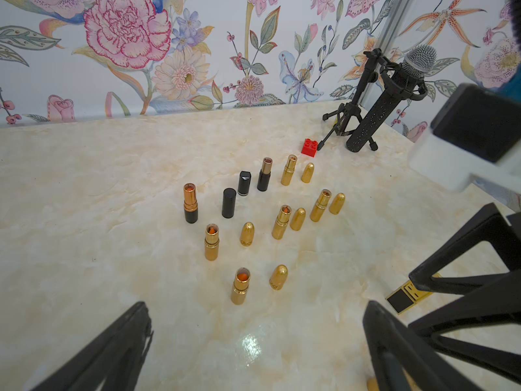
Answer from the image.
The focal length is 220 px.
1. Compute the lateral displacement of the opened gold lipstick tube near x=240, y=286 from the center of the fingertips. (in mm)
Left by 19 mm.
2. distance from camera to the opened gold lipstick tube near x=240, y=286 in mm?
242 mm.
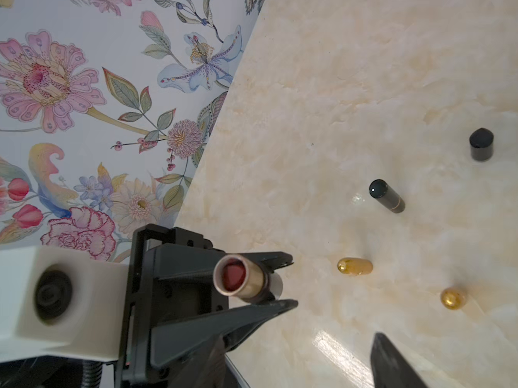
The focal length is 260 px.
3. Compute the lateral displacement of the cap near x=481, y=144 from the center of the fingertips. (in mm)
Right by 183 mm.
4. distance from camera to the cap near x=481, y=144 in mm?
259 mm.
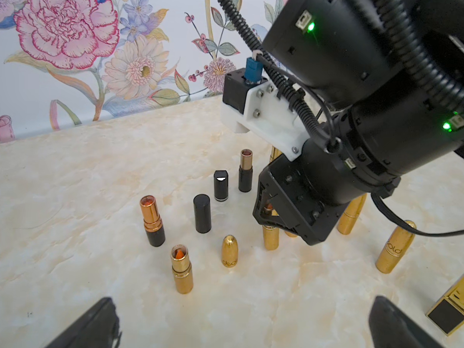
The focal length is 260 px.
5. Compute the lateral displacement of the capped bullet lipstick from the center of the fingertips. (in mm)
Right by 160 mm.
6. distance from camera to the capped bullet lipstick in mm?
276 mm.
